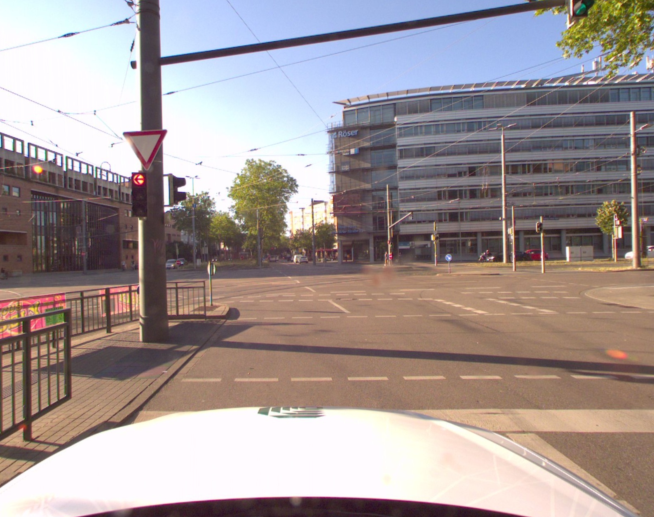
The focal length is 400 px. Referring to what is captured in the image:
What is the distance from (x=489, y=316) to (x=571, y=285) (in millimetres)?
10928

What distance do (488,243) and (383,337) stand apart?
5945 cm

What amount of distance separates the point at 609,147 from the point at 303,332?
69182 mm

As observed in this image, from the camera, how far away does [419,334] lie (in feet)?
26.0

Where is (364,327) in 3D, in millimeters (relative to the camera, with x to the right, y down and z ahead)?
(765, 1449, 8689)

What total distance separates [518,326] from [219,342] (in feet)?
20.5

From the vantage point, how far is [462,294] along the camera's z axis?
15.7 meters

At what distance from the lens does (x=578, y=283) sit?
19.4m

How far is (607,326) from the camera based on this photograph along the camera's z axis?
8.91 metres

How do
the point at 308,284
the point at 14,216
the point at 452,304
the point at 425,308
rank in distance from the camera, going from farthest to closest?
the point at 14,216
the point at 308,284
the point at 452,304
the point at 425,308

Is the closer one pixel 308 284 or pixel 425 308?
pixel 425 308

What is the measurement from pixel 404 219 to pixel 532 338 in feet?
180

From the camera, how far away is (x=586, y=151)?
201ft

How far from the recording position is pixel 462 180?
6081 cm

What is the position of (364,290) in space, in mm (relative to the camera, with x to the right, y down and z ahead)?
(1558, 1355, 17676)

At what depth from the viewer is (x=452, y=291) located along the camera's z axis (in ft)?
54.8

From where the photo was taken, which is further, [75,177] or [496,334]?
[75,177]

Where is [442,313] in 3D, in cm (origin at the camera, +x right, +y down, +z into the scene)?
(292, 140, 1075)

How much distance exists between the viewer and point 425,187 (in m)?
61.3

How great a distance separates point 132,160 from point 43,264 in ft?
215

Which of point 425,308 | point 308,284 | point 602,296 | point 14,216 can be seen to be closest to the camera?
point 425,308

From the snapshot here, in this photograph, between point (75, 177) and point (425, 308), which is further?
point (75, 177)

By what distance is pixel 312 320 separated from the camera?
951 cm
